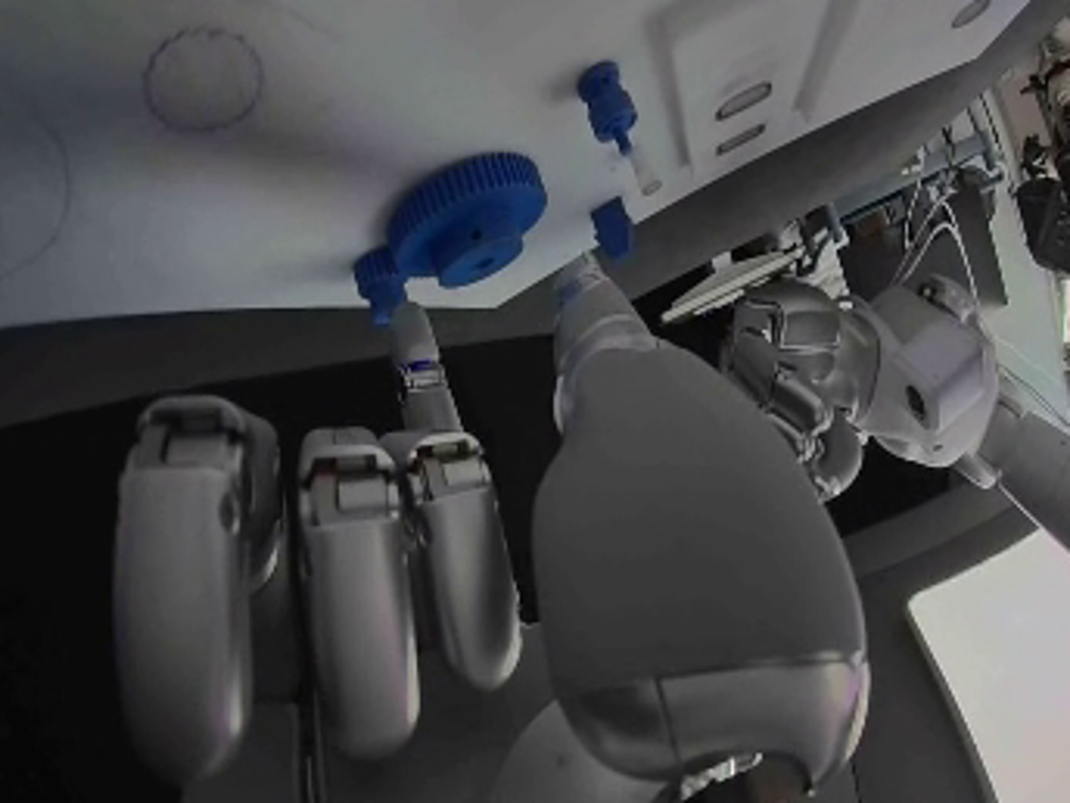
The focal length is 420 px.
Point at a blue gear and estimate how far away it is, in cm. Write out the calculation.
Location: (468, 219)
Opposite edges: (392, 260), (542, 185)
Span in pixels = √((542 - 392)² + (260 - 185)²) = 168 px
True span ≈ 5.7 cm
Distance = focal length × true span / span in pixels = 420 × 5.7 / 168 = 14.2 cm
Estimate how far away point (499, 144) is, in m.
0.126
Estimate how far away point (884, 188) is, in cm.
92.8
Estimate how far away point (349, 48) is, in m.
0.068
